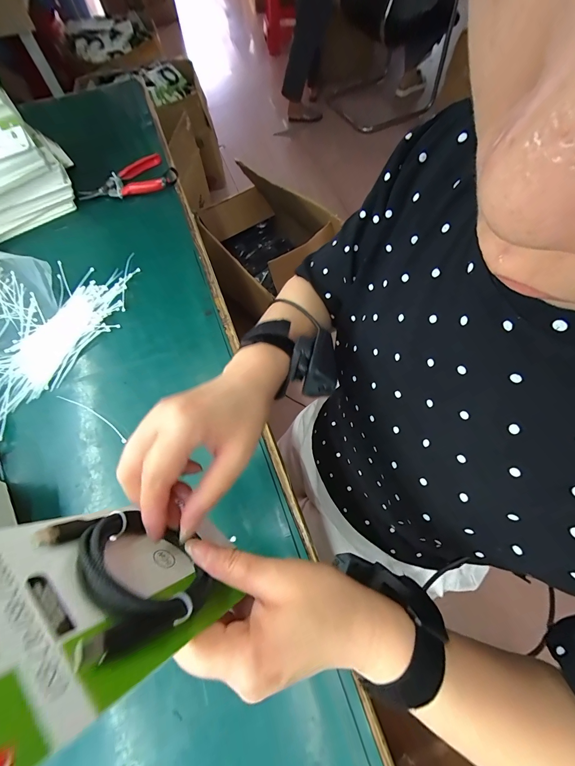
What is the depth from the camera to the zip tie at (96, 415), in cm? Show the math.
Opposite edges: (59, 395), (126, 442)
Physical size parallel to the image plane ≈ 10.0 cm
Apparent size = √((126 − 59)² + (442 − 395)²) = 82 px
Focal length ≈ 310 px
Depth = focal length × physical size / apparent size = 310 × 10.0 / 82 = 37.8 cm
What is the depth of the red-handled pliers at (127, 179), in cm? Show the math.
Opposite edges: (78, 198), (161, 157)
Physical size parallel to the image plane ≈ 16.8 cm
Apparent size = √((161 − 78)² + (198 − 157)²) = 93 px
Depth = focal length × physical size / apparent size = 310 × 16.8 / 93 = 56.0 cm
